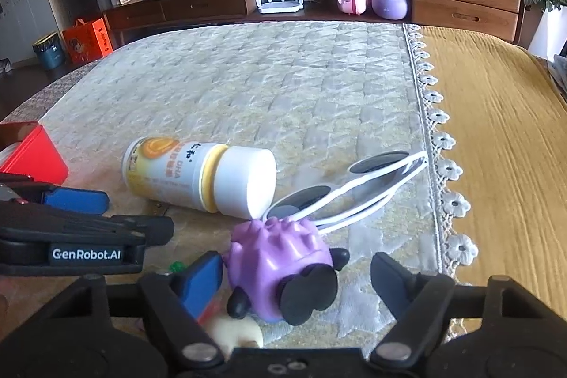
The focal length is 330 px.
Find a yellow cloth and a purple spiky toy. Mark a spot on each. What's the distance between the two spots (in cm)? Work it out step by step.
Yellow cloth: pixel (546, 221), depth ≈ 18.3 cm
Purple spiky toy: pixel (281, 266), depth ≈ 12.5 cm
Gap in the image plane ≈ 18.2 cm
Depth gap = 18.3 - 12.5 = 5.8 cm
Straight-line distance = sqrt(gap in the image plane^2 + depth gap^2) = sqrt(18.2^2 + 5.8^2) = 19.1 cm
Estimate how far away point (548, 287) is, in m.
0.15
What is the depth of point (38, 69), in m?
2.21
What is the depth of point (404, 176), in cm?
21.2
